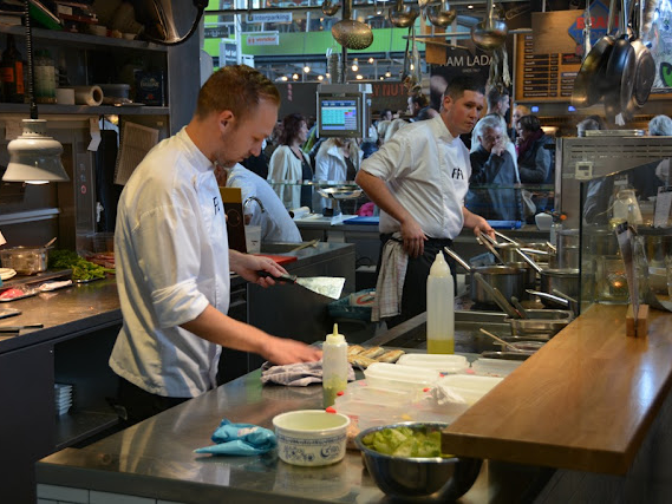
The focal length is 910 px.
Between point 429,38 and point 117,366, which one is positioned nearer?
point 117,366

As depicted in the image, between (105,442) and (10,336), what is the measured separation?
56.4 inches

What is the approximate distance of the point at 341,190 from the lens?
8.01 meters

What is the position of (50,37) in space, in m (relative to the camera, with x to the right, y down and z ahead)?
(-1.42, -1.07, 4.54)

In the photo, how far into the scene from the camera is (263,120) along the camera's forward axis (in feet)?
9.12

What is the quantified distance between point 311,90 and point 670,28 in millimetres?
9478

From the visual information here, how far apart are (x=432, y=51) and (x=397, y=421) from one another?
350 inches

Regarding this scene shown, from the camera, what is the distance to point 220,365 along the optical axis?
16.2ft

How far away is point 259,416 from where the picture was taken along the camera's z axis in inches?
90.3

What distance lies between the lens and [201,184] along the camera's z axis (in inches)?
109

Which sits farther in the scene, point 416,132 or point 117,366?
point 416,132

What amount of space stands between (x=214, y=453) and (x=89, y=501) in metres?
0.28

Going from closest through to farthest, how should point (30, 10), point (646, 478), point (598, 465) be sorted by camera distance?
point (598, 465)
point (646, 478)
point (30, 10)

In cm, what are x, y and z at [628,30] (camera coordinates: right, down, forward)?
(131, -99, 410)

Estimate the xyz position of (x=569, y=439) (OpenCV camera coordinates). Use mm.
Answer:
(416, 334, 1627)

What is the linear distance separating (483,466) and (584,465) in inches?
13.2

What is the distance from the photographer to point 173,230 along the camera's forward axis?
2.58 metres

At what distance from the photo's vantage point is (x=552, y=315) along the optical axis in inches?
133

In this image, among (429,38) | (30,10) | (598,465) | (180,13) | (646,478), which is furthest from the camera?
(429,38)

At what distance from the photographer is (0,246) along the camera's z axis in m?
4.61

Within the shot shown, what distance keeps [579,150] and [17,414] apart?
9.65ft

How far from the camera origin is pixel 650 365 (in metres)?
2.26

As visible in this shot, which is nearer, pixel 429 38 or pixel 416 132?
pixel 416 132
